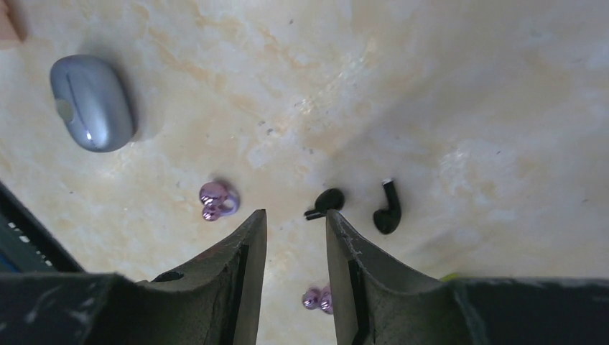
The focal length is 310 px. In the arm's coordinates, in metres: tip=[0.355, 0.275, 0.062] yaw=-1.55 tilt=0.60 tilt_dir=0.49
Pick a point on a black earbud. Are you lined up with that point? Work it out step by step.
Black earbud: pixel (388, 215)
Spot straight below the gripper: (319, 184)
Offset right in the image ≈ 0.042 m
Offset up in the image ≈ -0.012 m
Image right, in the arm's axes = (cos(yaw), sin(yaw)) = (cos(-1.55), sin(-1.55)) = (0.021, -1.000)
Image up, in the arm's axes = (-sin(yaw), cos(yaw)) = (1.000, 0.021)
Move = offset right × image right + offset up × image up = 0.042 × (0.021, -1.000) + (-0.012) × (1.000, 0.021) = (-0.011, -0.042) m
Goal = tip + move = (0.355, 0.275) + (-0.011, -0.042) = (0.344, 0.233) m
Length of the move = √((-0.011)² + (-0.042)²) = 0.043 m
Lined up (within 0.02 m)? 0.043 ≥ 0.02, so no
